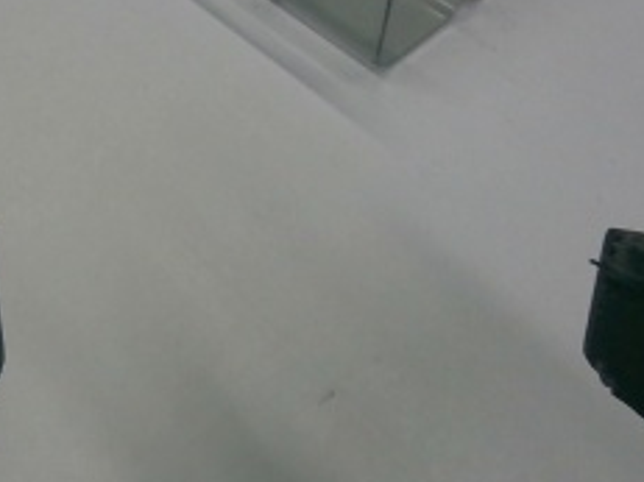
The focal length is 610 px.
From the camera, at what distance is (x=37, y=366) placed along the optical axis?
17.7 cm

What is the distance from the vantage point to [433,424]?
0.181m

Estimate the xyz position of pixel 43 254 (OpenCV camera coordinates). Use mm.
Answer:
(-94, 5, 195)

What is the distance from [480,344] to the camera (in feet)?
0.637

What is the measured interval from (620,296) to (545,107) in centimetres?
17.0

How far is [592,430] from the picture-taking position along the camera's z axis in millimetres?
185

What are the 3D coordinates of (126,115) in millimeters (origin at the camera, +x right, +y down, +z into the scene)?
(-76, -49, 226)

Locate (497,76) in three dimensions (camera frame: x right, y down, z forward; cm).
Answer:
(6.9, -6.6, 25.0)

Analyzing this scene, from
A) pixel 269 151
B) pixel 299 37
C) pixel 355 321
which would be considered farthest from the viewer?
pixel 299 37

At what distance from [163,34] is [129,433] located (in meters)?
0.164

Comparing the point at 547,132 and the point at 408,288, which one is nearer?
the point at 408,288

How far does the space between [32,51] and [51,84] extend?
23 mm

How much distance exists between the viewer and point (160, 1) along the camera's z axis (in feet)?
0.848

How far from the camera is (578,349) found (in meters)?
0.197

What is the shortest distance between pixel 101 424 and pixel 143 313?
0.036 meters

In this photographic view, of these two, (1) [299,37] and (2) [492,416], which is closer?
(2) [492,416]

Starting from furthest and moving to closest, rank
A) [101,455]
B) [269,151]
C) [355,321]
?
[269,151]
[355,321]
[101,455]

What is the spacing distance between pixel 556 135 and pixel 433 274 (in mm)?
79

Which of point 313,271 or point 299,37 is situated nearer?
point 313,271

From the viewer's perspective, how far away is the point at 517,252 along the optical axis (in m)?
0.211

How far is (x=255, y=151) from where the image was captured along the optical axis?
22.2cm

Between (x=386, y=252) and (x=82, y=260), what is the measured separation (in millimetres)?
102

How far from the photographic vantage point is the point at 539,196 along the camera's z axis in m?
0.223
